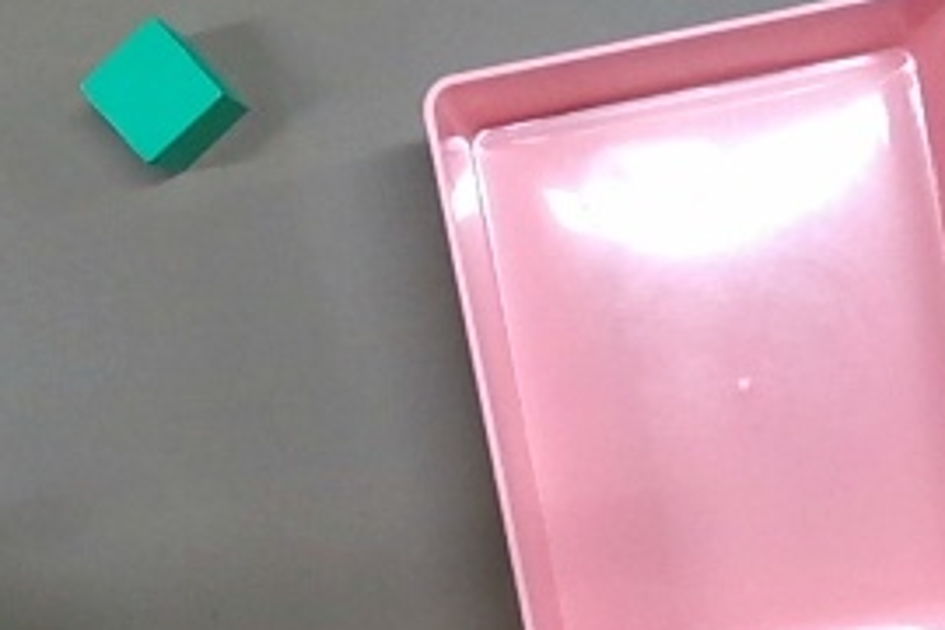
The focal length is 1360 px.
Prompt: If this picture were projected onto a screen, which side would the pink bin at <757, 379> be on for the audience in front: left or right? Answer in JSON.
Response: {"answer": "right"}

Prompt: Which image half, left or right, should the arm drop a lid in so it shares a side with the green cube at <155, 96>? Answer in JSON.
Response: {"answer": "left"}

Prompt: Pushed sideways the long way to the frame's border, which border does the pink bin at <757, 379> hit, left or right? Answer in JSON.
Response: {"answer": "left"}

